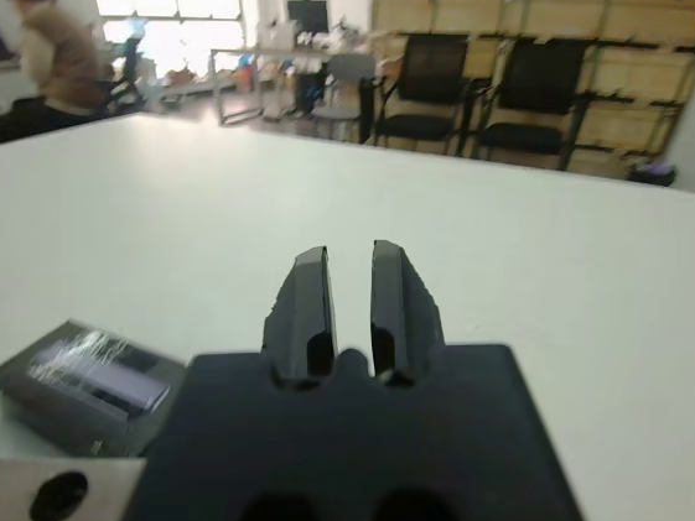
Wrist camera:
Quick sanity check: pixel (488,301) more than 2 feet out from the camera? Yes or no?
No.
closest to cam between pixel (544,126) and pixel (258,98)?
Pixel (544,126).
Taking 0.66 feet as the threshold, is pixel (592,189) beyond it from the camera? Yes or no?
Yes.
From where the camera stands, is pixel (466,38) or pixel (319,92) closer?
Pixel (466,38).
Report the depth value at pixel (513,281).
1.0 feet.
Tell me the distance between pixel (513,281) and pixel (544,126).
7.1 feet.
